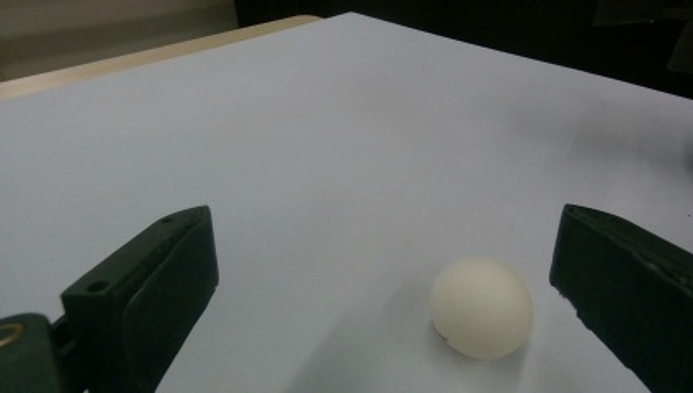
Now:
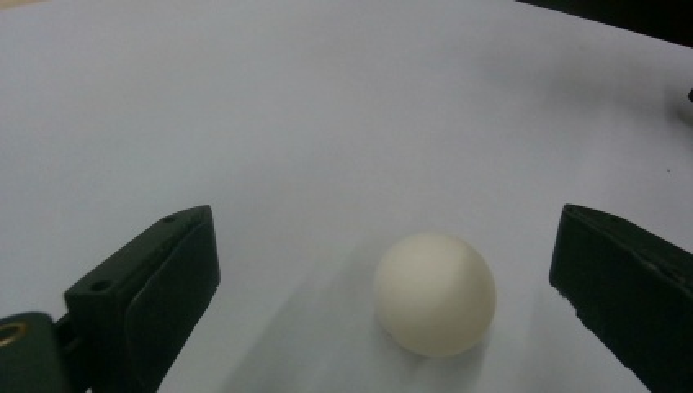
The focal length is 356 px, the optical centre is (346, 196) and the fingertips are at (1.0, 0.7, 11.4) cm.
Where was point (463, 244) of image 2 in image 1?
[505, 267]
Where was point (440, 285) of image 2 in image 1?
[487, 296]
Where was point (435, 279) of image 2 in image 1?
[483, 291]
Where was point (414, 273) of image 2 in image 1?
[465, 287]
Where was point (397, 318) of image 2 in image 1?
[452, 323]
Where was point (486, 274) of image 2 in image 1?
[524, 291]
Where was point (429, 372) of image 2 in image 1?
[478, 373]
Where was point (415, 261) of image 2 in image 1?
[465, 277]
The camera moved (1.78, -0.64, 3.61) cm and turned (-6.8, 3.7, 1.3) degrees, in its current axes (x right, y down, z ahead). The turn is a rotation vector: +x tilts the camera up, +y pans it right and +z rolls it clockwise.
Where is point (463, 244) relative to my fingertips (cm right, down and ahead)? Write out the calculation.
Same point in image 1: (505, 267)
Lens distortion: small
With the camera's turn undone = (505, 267) rotated by (6.8, -3.7, -1.3) degrees = (477, 219)
Shift in y = 219 - 244 = -25 px
Pixels from centre = 219 - 196 = 23 px
Depth = (focal length * move down - pixels from centre * move ahead) / shift = (356 * (-0.64) - 23 * 3.61) / (-25) = (-227.84 - 83.03) / (-25) = -310.87 / (-25) = 12.4 cm
Right of the camera = (x - centre x) * depth / focal length = (463 - 346) * 12.4 / 356 = 4.1 cm
Down from the camera = (y - centre y) * depth / focal length = (244 - 196) * 12.4 / 356 = 1.7 cm
From the fingertips = (right, down, depth) - fingertips = (4.1, 1.7, 12.4) - (1.0, 0.7, 11.4) = (3.1, 1.0, 1.0) cm
Between the fingers? maybe
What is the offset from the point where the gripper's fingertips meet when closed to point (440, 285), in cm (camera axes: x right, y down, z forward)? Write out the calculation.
Same point in image 1: (487, 296)
Lens distortion: small
With the camera's turn undone = (487, 296) rotated by (6.8, -3.7, -1.3) degrees = (460, 247)
Shift in y = 247 - 285 = -38 px
Pixels from centre = 247 - 196 = 51 px
Depth = (focal length * move down - pixels from centre * move ahead) / shift = (356 * (-0.64) - 51 * 3.61) / (-38) = (-227.84 - 184.11) / (-38) = -411.95 / (-38) = 10.8 cm
Right of the camera = (x - centre x) * depth / focal length = (440 - 346) * 10.8 / 356 = 2.9 cm
Down from the camera = (y - centre y) * depth / focal length = (285 - 196) * 10.8 / 356 = 2.7 cm
From the fingertips = (right, down, depth) - fingertips = (2.9, 2.7, 10.8) - (1.0, 0.7, 11.4) = (1.9, 2.0, -0.6) cm
Between the fingers? maybe
